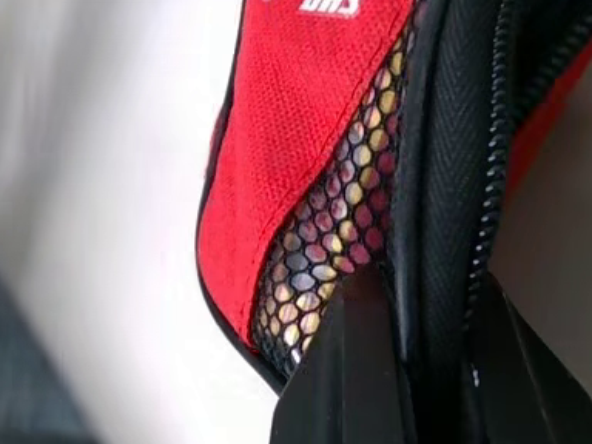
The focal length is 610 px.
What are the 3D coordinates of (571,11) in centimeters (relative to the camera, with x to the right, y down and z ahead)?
(3.9, -3.0, 8.3)

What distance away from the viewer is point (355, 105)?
0.346 feet

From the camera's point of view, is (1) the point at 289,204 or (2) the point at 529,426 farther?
(1) the point at 289,204

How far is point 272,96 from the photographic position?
0.13 metres

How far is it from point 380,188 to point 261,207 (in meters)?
0.04

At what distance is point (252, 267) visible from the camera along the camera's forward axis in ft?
0.40

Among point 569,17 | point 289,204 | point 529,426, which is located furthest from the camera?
point 289,204

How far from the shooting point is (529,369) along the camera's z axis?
0.07 meters

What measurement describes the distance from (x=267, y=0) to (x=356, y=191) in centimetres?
7.2

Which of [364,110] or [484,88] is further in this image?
[364,110]

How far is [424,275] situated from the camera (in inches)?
2.71

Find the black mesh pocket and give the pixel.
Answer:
(335, 241)

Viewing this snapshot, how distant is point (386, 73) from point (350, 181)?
0.74 inches

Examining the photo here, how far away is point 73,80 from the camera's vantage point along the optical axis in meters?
0.34

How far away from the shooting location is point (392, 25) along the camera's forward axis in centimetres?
10.3

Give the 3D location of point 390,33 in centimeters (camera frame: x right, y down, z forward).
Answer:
(1.6, -3.2, 10.3)

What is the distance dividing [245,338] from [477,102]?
0.241 ft

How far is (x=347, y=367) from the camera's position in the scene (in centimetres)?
6.6
